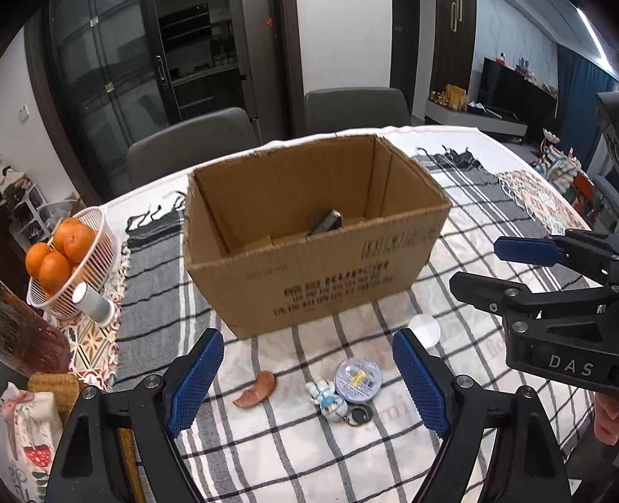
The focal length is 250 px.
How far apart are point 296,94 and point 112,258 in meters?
1.29

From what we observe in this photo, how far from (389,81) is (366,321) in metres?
1.64

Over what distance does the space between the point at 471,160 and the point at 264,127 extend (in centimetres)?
139.1

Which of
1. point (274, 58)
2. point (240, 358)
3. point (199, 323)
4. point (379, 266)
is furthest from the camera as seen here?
point (274, 58)

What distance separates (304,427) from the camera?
20.9 cm

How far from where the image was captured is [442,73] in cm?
192.7

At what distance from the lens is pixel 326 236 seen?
0.572 ft

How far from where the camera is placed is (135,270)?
35.5 cm

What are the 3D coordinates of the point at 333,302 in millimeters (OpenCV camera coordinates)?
(25, 55, 263)

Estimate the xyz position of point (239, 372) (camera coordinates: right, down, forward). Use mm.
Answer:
(-79, 137, 250)

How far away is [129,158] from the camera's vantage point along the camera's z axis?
50.9cm

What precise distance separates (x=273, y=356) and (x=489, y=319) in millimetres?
290

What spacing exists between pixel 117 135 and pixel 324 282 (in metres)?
1.64

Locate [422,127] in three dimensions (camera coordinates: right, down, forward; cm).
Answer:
(36.9, -40.9, 67.9)

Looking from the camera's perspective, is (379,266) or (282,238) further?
(282,238)

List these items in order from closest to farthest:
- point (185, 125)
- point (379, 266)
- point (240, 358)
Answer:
point (379, 266) < point (240, 358) < point (185, 125)

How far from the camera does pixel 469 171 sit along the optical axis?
50.2cm

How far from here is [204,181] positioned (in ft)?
0.85

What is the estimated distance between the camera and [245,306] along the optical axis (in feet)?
0.70

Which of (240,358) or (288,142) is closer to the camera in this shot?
(240,358)

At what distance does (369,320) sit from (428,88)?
2962 millimetres

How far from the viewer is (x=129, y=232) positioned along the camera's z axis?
420 mm

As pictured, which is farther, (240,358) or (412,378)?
(240,358)
